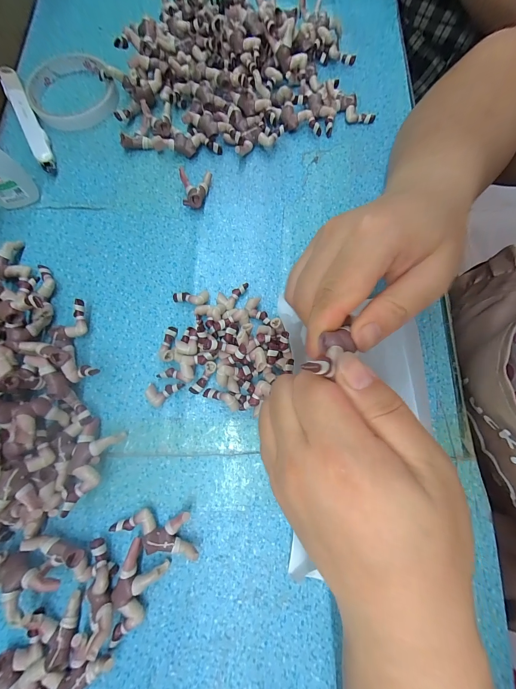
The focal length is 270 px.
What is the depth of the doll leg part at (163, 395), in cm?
20.2
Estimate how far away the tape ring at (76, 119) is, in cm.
27.1
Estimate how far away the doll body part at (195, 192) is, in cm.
24.1
